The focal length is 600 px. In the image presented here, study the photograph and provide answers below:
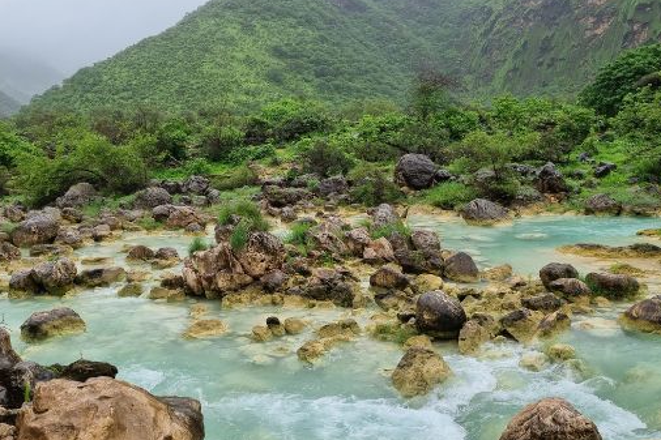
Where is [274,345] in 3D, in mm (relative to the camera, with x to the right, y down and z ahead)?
(-1239, 2801, 13374)

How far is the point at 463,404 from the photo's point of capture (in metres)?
10.2

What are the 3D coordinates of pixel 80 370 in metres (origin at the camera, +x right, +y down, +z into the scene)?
(-3.74, 2.25, 8.99)

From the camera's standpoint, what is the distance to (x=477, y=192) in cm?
3177

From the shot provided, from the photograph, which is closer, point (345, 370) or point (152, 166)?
point (345, 370)

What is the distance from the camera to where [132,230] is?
1143 inches

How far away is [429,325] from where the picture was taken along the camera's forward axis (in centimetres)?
1320

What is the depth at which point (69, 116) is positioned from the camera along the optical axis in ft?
198

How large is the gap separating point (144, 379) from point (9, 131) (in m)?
48.5

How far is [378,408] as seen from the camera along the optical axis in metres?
10.3

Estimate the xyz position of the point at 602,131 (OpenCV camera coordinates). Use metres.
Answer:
(20.01, -6.53, 43.66)

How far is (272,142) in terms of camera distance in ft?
171

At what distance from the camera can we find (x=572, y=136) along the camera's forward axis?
40600mm

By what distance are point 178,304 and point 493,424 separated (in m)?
10.1

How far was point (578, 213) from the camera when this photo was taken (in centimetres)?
2916

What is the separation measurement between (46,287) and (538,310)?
45.9ft

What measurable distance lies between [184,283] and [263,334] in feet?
16.3

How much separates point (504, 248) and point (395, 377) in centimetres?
1275

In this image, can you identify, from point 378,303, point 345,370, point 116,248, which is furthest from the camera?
point 116,248

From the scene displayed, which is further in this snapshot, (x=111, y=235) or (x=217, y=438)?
(x=111, y=235)

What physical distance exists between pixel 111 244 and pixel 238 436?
18.3 meters

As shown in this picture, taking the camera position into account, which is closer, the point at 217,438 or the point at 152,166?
the point at 217,438

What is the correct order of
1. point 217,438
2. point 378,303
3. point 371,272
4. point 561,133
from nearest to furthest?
1. point 217,438
2. point 378,303
3. point 371,272
4. point 561,133
